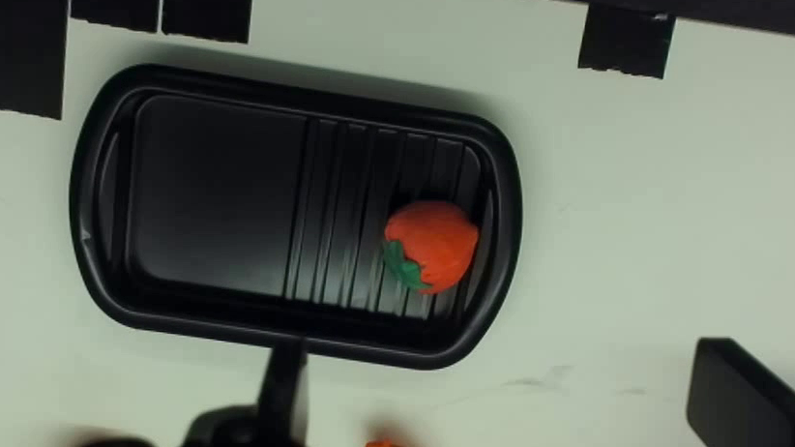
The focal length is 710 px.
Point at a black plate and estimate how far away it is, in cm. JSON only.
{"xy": [243, 179], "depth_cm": 42.8}
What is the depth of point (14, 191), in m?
0.43
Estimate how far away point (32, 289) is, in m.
0.45
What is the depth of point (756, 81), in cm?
40.6
